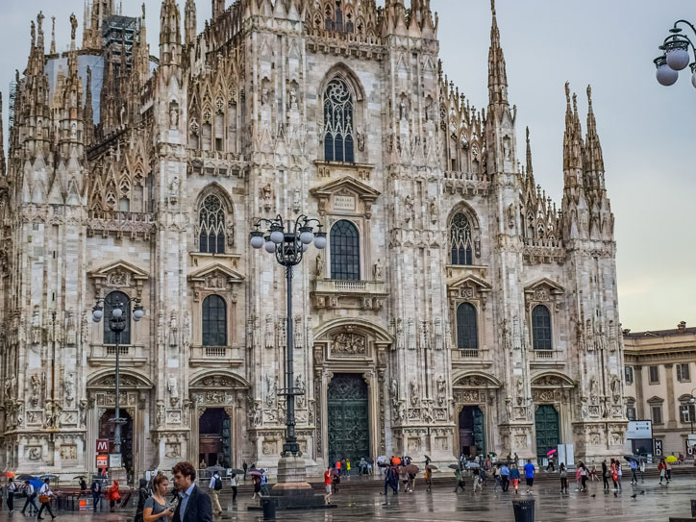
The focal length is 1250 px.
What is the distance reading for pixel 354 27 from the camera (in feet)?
188

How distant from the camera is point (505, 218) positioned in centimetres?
5736

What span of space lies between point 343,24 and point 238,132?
7575 millimetres

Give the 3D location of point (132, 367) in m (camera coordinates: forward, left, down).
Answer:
(50.36, 8.55, 4.22)

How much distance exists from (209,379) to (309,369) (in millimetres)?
4249

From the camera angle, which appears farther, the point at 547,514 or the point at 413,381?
the point at 413,381

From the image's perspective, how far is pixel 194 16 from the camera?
59678mm

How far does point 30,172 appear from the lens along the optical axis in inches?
1947

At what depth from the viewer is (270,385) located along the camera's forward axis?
51.8 meters

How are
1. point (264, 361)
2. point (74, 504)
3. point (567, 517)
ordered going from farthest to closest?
1. point (264, 361)
2. point (74, 504)
3. point (567, 517)

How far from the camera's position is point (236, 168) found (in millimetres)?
53387

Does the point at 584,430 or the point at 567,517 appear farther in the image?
the point at 584,430

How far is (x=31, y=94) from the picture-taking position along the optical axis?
5174 cm

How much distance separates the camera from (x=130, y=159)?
173 ft

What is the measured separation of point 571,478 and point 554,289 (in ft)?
32.5

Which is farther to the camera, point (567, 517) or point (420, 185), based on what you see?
point (420, 185)

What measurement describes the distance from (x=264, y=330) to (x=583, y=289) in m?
16.2

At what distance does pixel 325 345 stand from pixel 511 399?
29.6 feet

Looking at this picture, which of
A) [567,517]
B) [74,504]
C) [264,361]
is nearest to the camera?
[567,517]

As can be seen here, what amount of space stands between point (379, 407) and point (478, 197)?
1080 centimetres

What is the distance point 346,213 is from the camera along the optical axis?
55567mm

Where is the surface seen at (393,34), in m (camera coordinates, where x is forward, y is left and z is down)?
(56.68, -2.08, -10.33)

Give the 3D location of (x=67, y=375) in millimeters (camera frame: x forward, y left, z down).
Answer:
(49175, 10822, 4406)
